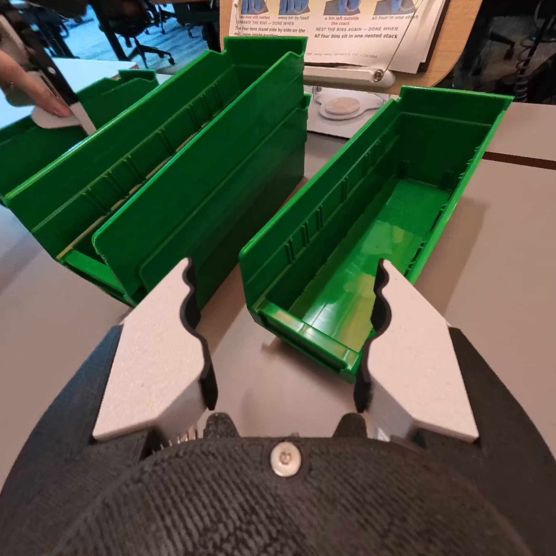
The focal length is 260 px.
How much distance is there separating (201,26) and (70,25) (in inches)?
82.11

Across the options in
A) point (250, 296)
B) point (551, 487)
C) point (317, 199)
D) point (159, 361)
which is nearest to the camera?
point (551, 487)

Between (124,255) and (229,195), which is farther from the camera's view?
(229,195)

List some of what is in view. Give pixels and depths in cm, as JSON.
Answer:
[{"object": "instruction board", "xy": [338, 13], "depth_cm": 31.1}, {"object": "table", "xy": [528, 270], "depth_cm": 24.4}]

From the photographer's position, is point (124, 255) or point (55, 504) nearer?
point (55, 504)

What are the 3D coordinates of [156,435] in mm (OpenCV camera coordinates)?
(-28, 37, 61)

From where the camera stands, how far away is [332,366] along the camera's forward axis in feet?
0.63

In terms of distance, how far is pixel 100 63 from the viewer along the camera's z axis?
2.693 ft

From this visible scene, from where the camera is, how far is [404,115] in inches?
11.64

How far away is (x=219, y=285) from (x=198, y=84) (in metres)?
0.22

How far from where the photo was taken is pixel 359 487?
0.04 m

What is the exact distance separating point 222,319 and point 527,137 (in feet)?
1.59

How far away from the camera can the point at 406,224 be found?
0.982 feet

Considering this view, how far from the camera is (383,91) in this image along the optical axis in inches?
12.68

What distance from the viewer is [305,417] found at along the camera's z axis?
20.4 centimetres

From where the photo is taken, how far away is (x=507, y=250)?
260mm

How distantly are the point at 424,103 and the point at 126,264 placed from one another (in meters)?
0.33

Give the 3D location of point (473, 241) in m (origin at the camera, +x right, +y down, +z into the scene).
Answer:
(0.210, -0.039, 0.273)
